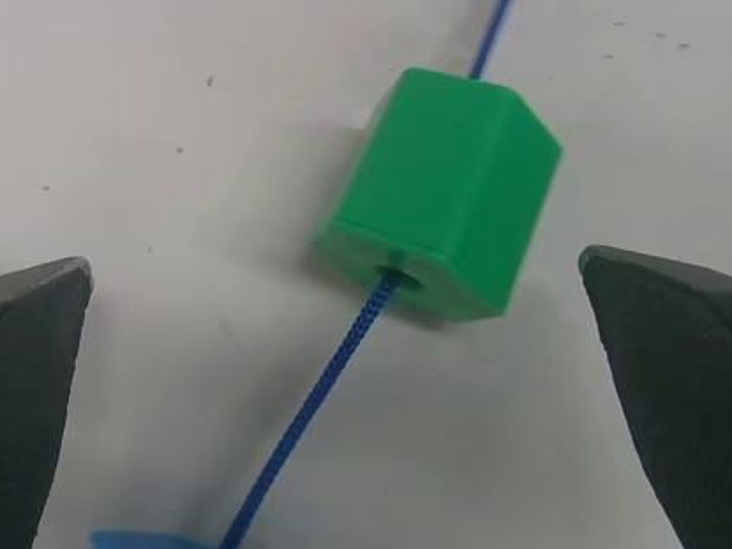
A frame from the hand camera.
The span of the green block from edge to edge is 27 mm.
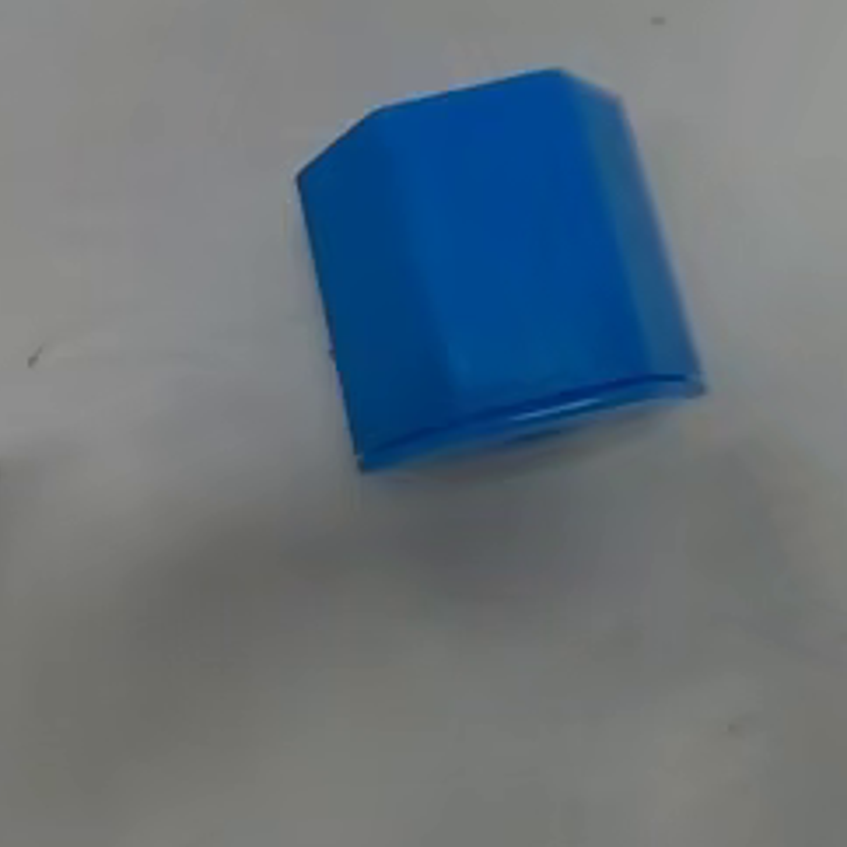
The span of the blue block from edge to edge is 31 mm.
